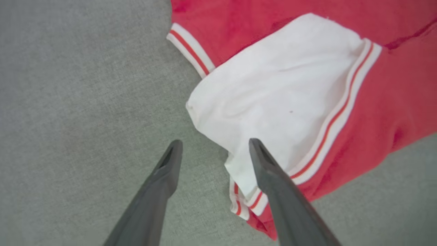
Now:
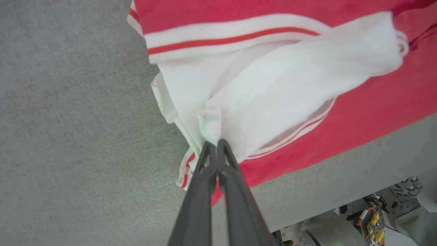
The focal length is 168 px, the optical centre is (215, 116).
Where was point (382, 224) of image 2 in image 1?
out of view
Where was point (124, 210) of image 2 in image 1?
out of view
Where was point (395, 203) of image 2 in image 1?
out of view
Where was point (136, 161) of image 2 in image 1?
out of view
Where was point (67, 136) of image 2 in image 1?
hidden
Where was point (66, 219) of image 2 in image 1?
out of view
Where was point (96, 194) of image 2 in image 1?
out of view
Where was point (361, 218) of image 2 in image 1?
out of view
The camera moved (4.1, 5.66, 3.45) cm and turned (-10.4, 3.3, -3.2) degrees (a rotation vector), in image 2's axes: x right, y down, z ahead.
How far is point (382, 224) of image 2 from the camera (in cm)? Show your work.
Same point in image 1: out of view, so can't triangulate
Estimated depth ≈ 48.1 cm
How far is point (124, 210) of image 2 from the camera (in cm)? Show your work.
Same point in image 1: out of view, so can't triangulate
Estimated depth ≈ 15.7 cm
